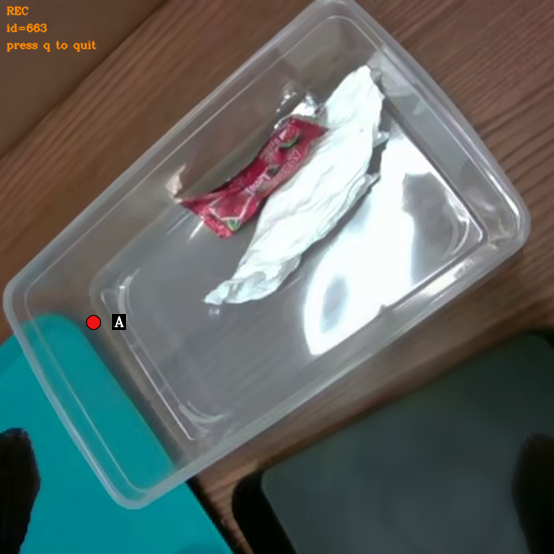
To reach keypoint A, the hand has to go left.
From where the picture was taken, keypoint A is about 0.451 metres away.
